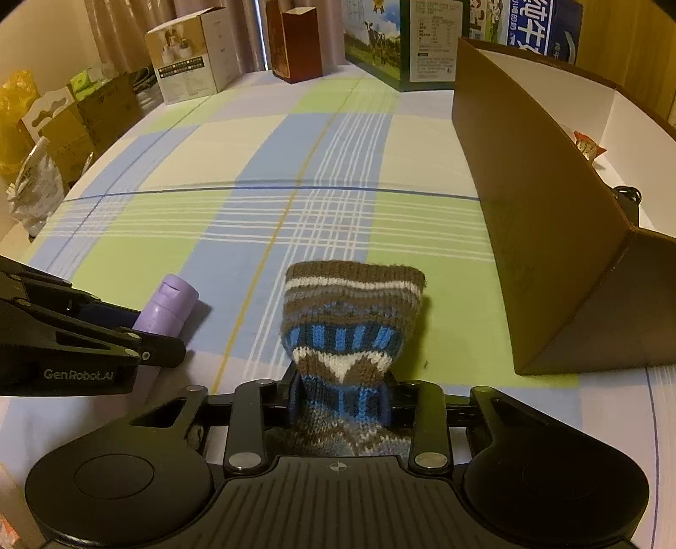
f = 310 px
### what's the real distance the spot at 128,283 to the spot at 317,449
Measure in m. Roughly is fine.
approx 0.22 m

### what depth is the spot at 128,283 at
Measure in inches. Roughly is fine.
It's roughly 9 in from the lens.

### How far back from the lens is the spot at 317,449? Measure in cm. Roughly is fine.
Somewhere near 10 cm.

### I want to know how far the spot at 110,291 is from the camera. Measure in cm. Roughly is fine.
It's 23 cm away.

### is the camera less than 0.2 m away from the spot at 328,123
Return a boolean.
False

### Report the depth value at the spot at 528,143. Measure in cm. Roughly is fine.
Looks like 14 cm.

